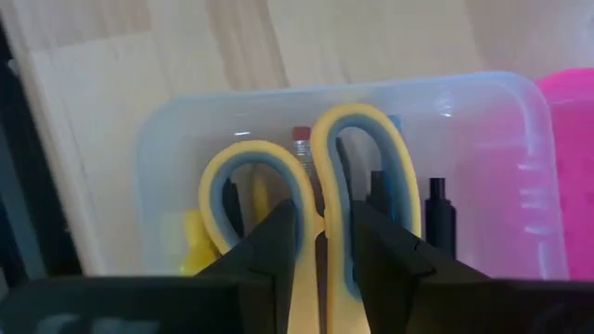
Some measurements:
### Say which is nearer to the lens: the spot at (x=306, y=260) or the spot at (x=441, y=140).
The spot at (x=306, y=260).

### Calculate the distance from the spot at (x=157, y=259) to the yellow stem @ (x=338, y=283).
6.9 cm.

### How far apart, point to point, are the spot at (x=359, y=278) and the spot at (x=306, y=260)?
1.9 cm.

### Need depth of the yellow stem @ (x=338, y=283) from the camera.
10.1 cm.

